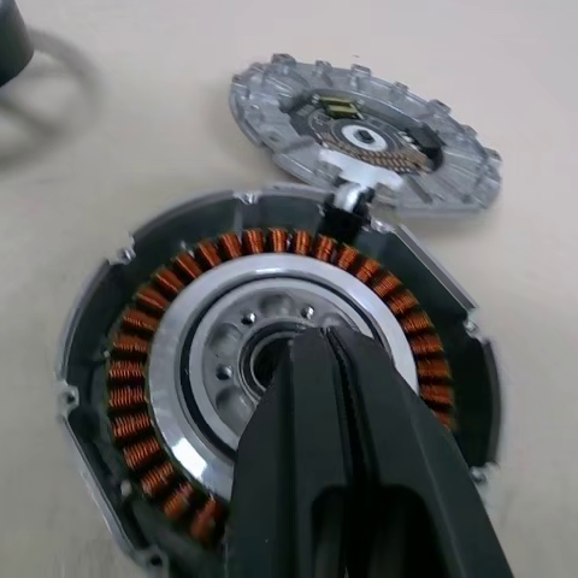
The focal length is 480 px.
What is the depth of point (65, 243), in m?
0.137
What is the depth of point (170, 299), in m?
0.114
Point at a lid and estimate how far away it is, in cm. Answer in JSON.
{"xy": [338, 127], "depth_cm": 16.4}
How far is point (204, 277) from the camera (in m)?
0.115
